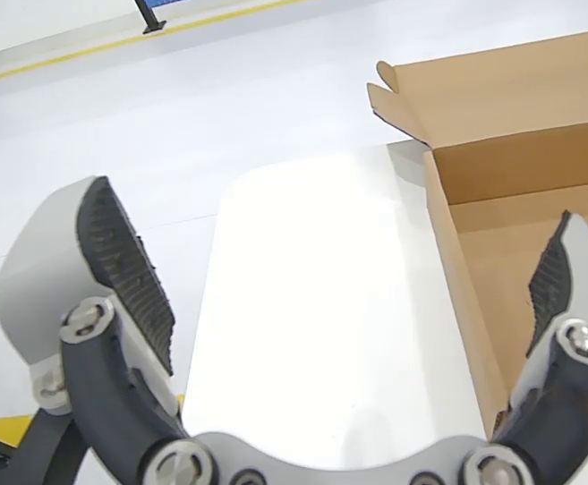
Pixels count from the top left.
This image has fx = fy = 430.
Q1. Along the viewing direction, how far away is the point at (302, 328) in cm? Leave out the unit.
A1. 34.5

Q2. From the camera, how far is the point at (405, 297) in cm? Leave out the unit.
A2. 34.2

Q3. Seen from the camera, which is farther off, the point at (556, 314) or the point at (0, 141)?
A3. point at (0, 141)

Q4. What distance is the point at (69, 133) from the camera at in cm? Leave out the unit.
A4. 206.2

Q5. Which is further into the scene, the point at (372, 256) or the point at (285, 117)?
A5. point at (285, 117)

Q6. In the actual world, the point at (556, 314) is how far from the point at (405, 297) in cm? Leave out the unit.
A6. 25.5

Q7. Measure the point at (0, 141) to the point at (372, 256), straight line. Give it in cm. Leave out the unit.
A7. 241.8

